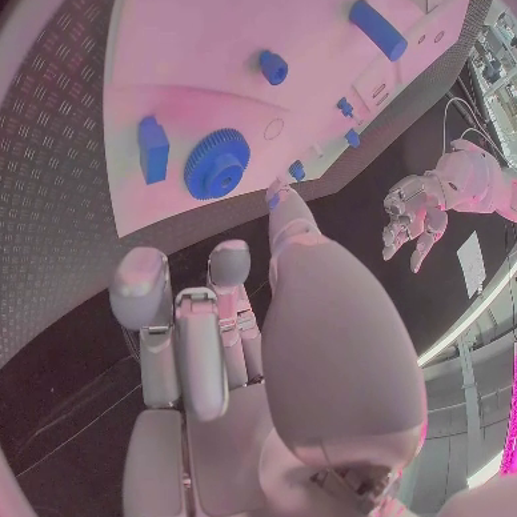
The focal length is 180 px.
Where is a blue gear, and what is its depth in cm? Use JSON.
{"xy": [219, 161], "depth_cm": 12.6}
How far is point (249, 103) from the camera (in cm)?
11.4
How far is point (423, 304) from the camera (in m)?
0.943
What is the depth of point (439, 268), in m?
0.873
